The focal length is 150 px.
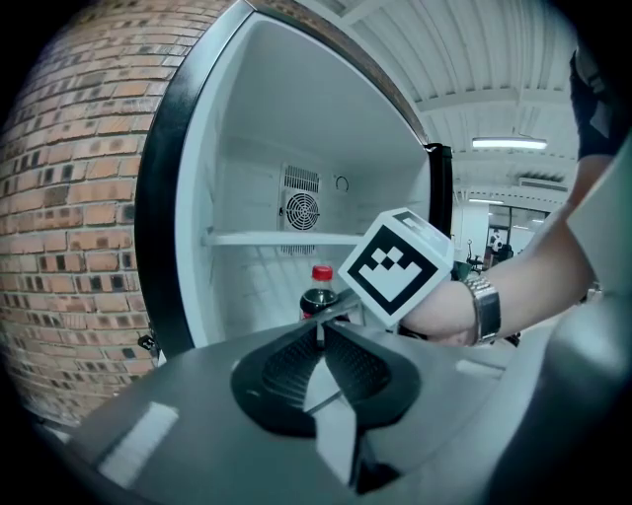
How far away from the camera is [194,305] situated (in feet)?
0.224

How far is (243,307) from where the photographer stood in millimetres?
278

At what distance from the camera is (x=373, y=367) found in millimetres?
60

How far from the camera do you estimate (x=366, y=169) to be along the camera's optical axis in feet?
1.153

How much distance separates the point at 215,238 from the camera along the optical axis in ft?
0.356

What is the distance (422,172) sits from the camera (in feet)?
0.885

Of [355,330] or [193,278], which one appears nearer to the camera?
[193,278]

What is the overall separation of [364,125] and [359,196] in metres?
0.217

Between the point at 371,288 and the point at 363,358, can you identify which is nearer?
the point at 363,358

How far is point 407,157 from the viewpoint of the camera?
0.265m

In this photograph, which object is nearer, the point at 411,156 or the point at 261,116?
the point at 261,116

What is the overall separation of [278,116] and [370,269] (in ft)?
0.814

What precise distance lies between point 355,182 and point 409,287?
384mm

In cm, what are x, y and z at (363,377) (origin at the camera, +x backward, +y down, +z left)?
(-6.6, 6.9, -2.3)

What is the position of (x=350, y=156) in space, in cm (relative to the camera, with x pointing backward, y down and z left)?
(-30.0, -21.4, -6.5)

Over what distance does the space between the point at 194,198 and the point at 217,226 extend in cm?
19.4

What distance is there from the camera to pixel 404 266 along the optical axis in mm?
97
